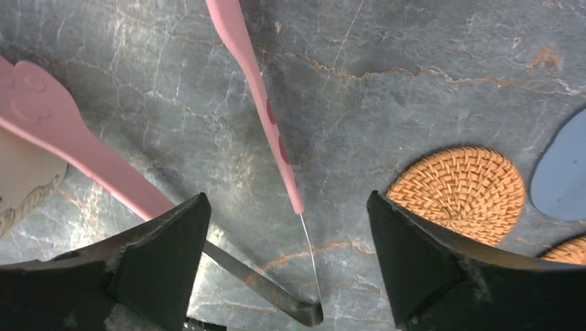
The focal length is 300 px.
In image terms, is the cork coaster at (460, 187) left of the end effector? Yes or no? No.
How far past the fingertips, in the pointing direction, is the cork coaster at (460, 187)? About 26 mm along the axis.
